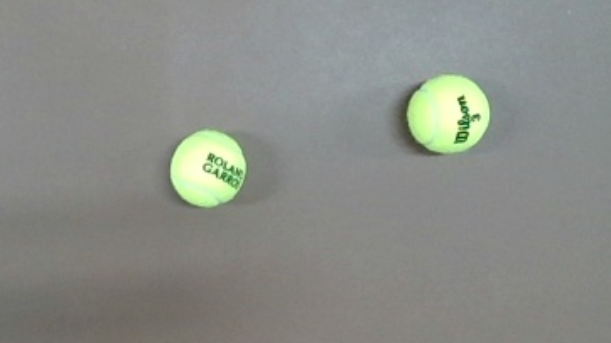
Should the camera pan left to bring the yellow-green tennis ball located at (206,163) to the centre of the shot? yes
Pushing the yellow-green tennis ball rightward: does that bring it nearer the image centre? yes
